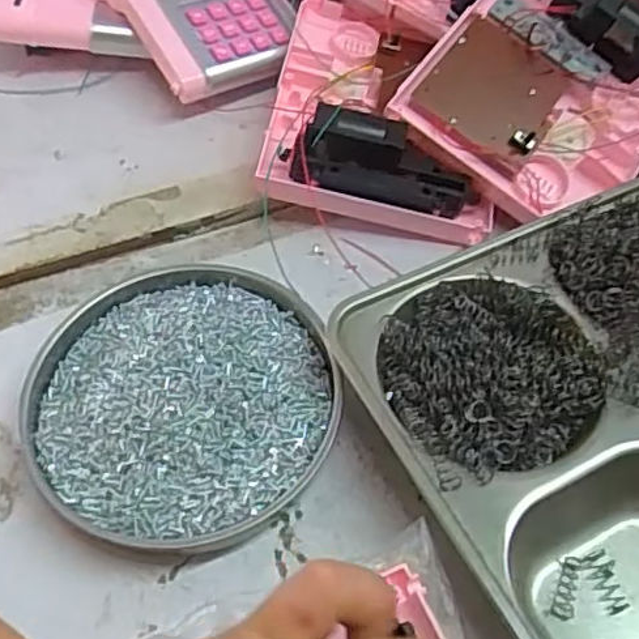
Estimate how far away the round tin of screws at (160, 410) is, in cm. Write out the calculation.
Endpoints: (19, 404), (342, 404)
Real span ≈ 14.5 cm
Apparent span = 342 - 19 = 323 px
Focal length ≈ 770 px
Distance = focal length · real span / apparent span = 770 · 14.5 / 323 = 34.6 cm
